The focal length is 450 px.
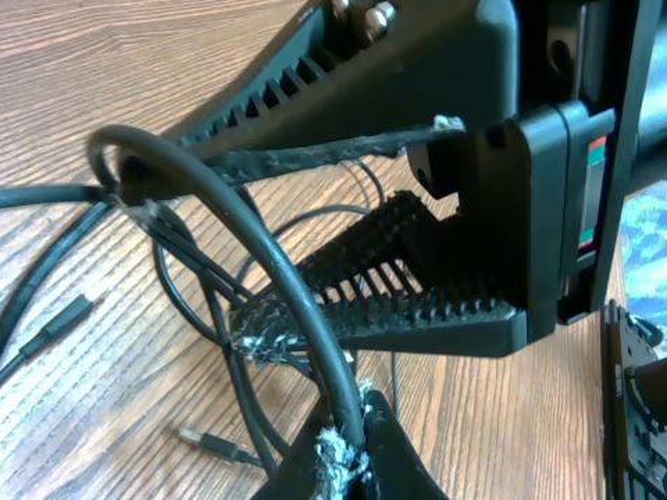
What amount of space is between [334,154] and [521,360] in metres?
0.413

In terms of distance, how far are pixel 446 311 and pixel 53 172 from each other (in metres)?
0.270

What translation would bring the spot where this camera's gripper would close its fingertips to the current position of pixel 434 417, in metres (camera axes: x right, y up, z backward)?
(0.072, -0.093, -0.242)

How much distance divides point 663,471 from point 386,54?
20.44 inches

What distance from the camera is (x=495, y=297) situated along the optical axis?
0.377 feet

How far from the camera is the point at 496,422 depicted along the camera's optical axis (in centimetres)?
36.8

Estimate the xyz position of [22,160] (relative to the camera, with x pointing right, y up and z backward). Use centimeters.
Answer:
(-18.5, 5.4, -27.9)

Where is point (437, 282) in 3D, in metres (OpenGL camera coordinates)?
(0.029, -0.009, -0.124)

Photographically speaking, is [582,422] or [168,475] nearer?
[168,475]

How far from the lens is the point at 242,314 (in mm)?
128

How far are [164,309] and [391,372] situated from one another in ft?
0.550

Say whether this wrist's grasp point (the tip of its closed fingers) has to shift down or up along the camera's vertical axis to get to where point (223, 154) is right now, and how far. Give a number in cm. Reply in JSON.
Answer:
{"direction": "up", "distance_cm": 5.2}

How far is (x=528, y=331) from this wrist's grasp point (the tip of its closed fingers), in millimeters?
51

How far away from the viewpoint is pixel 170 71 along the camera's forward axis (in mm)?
389

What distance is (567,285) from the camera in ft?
0.383

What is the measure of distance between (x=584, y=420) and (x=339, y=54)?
1.519 feet

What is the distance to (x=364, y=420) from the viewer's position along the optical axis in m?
0.075

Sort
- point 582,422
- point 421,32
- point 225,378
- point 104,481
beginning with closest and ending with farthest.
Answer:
point 421,32, point 104,481, point 225,378, point 582,422

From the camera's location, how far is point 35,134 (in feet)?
0.960

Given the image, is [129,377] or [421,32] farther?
[129,377]

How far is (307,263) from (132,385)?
0.157m

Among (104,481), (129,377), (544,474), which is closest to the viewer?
(104,481)

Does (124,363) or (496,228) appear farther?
(124,363)

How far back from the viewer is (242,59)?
0.453 metres

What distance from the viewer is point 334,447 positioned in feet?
0.222

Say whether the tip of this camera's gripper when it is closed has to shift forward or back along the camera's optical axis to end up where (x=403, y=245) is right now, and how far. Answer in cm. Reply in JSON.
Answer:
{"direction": "forward", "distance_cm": 4.7}

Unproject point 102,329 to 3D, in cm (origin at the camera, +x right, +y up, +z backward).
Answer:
(-12.4, -4.3, -25.0)
